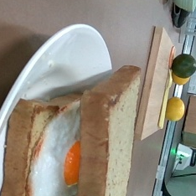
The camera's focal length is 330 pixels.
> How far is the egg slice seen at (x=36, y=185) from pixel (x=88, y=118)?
Around 6.0 cm.
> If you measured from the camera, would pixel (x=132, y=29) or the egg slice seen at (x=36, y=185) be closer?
The egg slice seen at (x=36, y=185) is the nearer one.
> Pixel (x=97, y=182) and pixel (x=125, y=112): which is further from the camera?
Pixel (x=125, y=112) is farther.
